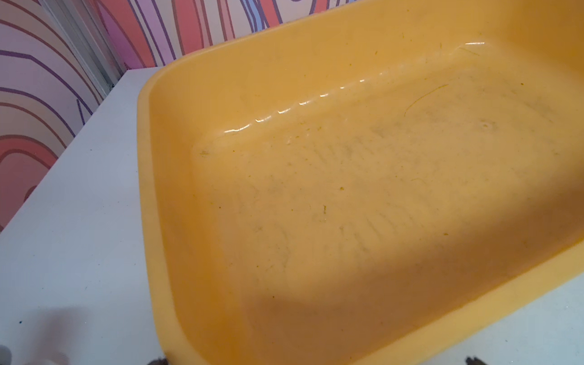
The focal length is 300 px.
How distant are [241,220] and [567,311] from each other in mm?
195

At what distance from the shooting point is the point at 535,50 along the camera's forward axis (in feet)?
0.893

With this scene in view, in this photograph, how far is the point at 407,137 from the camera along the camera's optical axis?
0.241 m

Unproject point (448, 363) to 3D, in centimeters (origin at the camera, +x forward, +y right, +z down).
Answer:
(13.6, 7.7, 8.3)

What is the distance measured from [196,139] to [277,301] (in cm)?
15.4

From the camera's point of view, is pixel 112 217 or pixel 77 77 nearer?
pixel 112 217

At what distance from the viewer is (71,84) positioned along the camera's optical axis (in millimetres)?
387

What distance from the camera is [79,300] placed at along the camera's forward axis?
0.198 metres

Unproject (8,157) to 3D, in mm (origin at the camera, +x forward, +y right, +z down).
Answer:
(307, -266, -20)

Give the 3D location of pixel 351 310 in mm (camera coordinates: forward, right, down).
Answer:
(162, 34, 67)

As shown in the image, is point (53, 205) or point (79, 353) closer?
point (79, 353)

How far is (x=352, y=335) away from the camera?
154 millimetres

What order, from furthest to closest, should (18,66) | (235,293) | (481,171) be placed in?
(18,66) > (481,171) > (235,293)

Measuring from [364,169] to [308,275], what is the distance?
91 mm

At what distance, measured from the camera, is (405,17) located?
0.917 feet

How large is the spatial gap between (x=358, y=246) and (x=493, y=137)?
0.139m

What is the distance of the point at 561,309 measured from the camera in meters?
0.141

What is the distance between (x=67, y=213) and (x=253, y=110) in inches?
6.80

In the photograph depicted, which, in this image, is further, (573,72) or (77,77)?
(77,77)

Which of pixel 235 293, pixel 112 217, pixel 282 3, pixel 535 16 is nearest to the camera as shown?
pixel 235 293

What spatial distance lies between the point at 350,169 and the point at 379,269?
80 millimetres

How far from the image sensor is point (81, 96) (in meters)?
0.398

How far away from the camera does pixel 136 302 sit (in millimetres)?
190
